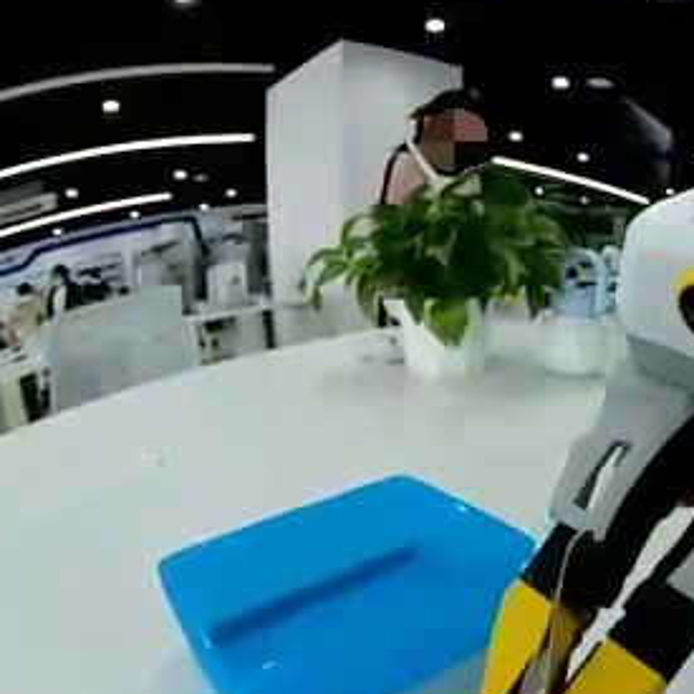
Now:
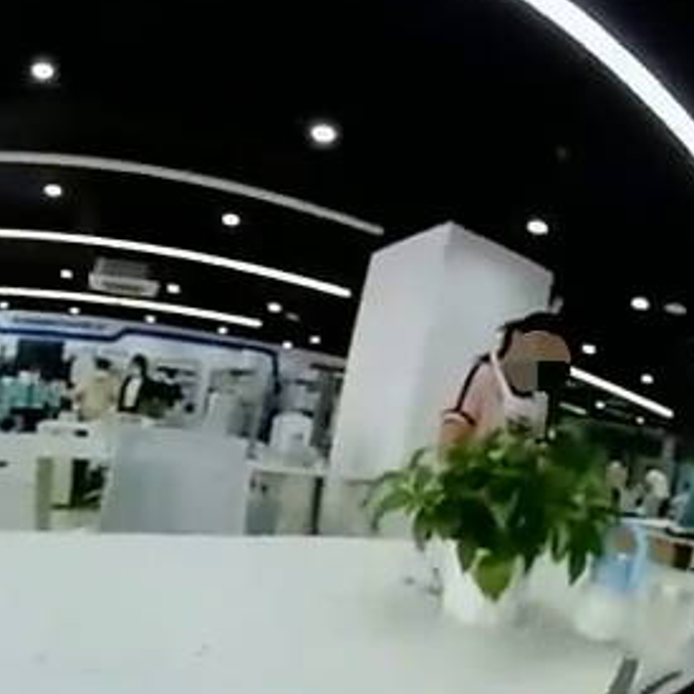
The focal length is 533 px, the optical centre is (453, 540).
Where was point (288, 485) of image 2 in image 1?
[238, 333]
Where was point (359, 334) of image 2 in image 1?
[271, 169]
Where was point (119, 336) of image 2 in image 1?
[32, 259]
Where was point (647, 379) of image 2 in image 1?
[583, 158]
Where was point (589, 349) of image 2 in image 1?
[515, 136]
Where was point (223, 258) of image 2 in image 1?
[114, 145]
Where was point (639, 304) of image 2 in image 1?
[560, 83]
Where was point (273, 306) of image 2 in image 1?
[179, 174]
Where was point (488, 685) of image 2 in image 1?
[464, 421]
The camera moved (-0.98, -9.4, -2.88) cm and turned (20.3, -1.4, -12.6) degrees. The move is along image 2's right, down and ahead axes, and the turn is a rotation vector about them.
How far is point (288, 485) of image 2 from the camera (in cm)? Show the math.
Same point in image 1: (238, 333)
Lens distortion: too large to triangulate
Depth ≈ 392.0 cm
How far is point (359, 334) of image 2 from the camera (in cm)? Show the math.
Same point in image 1: (271, 169)
Lens distortion: too large to triangulate
Depth ≈ 369.0 cm
